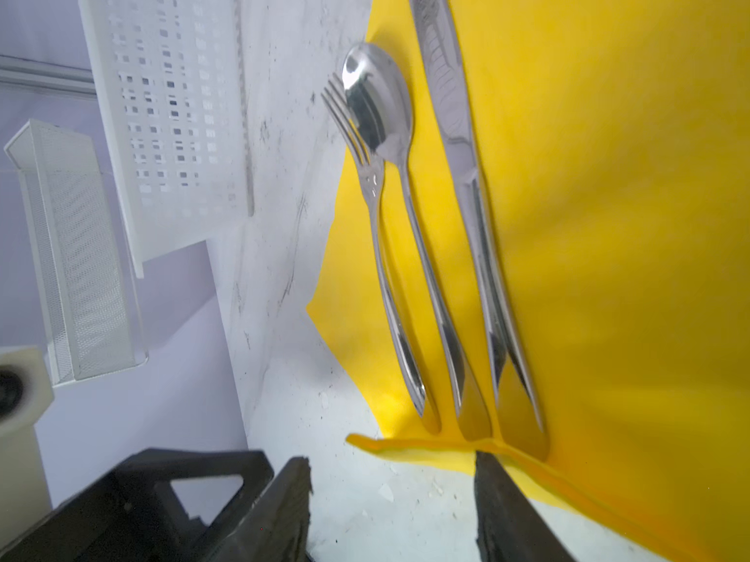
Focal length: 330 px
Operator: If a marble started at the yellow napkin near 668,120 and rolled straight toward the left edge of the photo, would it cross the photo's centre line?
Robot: yes
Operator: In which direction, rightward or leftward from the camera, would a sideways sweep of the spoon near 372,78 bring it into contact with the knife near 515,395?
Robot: rightward
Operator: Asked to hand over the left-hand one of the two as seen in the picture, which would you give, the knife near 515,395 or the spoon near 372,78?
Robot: the spoon
